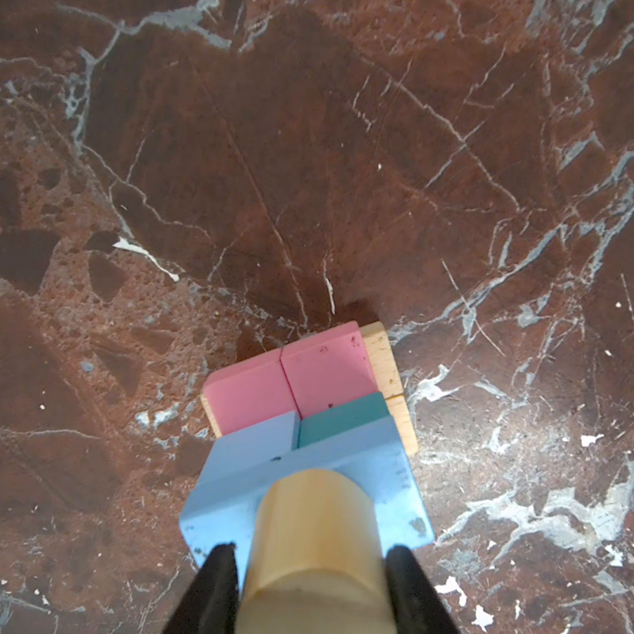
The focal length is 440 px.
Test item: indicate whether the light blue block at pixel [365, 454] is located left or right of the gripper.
I'd say right.
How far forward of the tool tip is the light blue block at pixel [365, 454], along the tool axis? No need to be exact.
I'd say 2 cm.
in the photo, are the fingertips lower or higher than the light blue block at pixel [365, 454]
In the photo, the fingertips appear lower than the light blue block at pixel [365, 454].
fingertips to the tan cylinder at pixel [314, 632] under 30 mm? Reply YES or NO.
YES
